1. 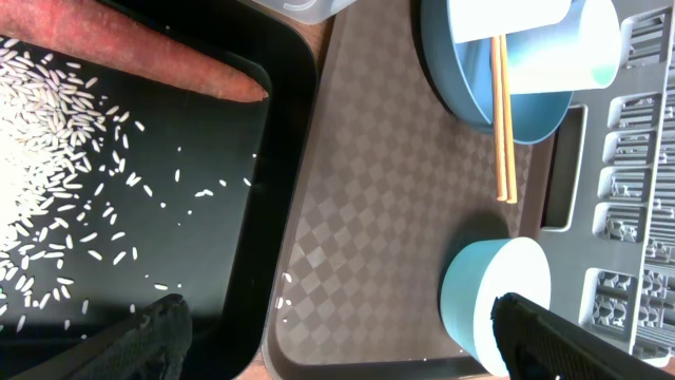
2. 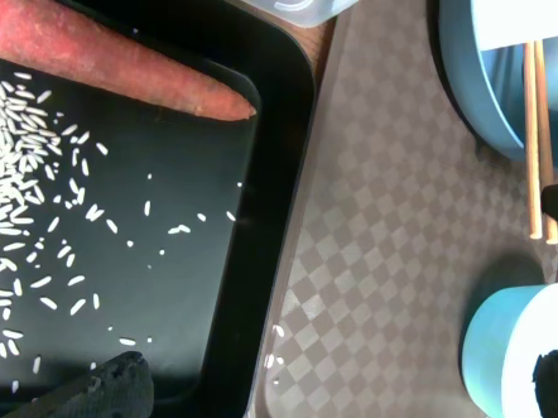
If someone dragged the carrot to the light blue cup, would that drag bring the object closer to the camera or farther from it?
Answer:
farther
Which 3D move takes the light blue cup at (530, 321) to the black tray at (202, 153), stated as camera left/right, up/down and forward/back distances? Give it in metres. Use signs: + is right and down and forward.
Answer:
-0.193, -0.098, -0.080
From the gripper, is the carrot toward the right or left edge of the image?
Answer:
left
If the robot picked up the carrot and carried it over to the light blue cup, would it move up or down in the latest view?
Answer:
down
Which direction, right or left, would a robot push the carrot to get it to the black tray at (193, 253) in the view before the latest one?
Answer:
right
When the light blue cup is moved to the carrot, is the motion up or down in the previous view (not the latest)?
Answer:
up
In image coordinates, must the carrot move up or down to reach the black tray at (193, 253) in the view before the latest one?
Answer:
down
